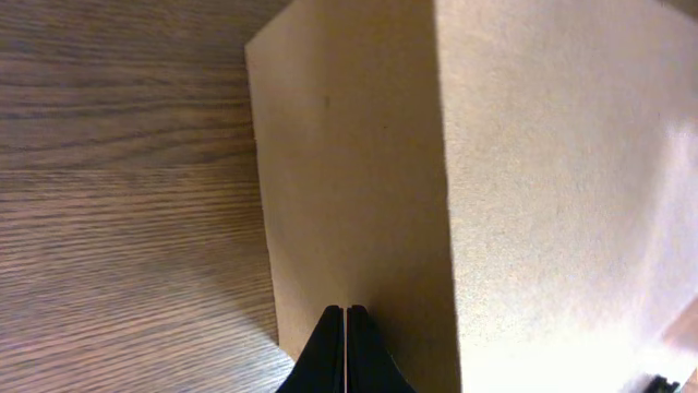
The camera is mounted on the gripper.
The distance between the lens and the point at (230, 204) is 148 millimeters.
Looking through the camera, the point at (58, 292) is about 116 millimeters away.
Between the point at (88, 49) and the point at (372, 121), the one more in the foreground is the point at (372, 121).
The point at (165, 304) and the point at (372, 121) are 106 millimeters apart.
The depth of the point at (165, 304) is 134 millimeters.
The distance between the camera and the point at (300, 304) comes out to 139 millimeters.
Straight-line distance, the point at (435, 162) to the point at (230, 204): 98 millimeters.
The point at (58, 292) lies at a distance from the point at (88, 49) of about 82 millimeters.
